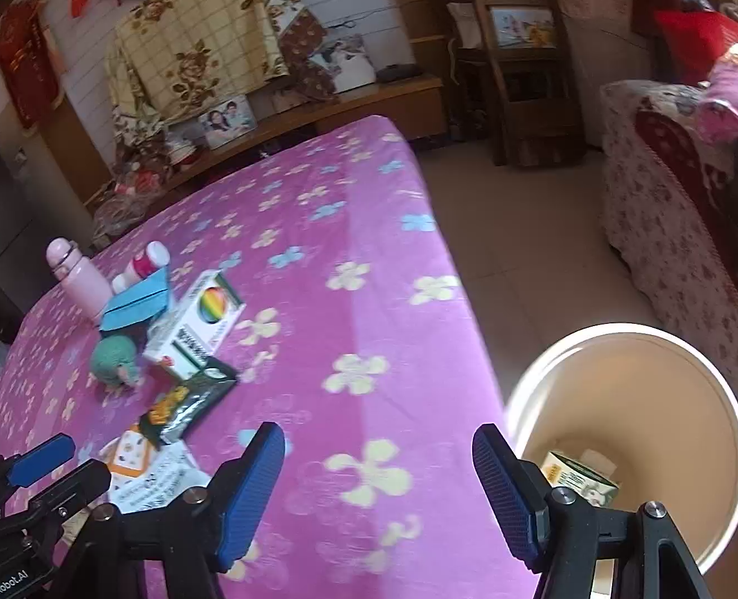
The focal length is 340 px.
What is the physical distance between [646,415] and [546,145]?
118.2 centimetres

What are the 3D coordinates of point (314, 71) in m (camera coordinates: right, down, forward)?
(-0.239, -1.006, 1.241)

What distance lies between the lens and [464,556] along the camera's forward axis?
12.8 centimetres

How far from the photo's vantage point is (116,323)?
31.3 centimetres

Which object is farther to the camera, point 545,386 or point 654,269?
point 654,269

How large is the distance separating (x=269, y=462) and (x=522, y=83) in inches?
60.43

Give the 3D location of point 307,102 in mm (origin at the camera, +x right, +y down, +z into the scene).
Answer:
(-295, -959, 1438)

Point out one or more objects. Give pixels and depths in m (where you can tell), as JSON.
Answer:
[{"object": "cream bin", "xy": [730, 416]}, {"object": "small printed box", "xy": [580, 480], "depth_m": 0.330}]

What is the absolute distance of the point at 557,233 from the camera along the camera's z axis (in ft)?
2.975

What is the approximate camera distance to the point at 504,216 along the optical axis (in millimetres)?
1039

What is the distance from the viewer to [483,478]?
0.318ft

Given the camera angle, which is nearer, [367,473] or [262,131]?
[367,473]

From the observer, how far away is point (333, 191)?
454mm

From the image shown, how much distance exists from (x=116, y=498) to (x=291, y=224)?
0.359 meters

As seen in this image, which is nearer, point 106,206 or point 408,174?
point 408,174

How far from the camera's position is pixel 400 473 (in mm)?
171

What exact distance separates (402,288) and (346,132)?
529 mm

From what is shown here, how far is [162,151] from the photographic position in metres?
1.317
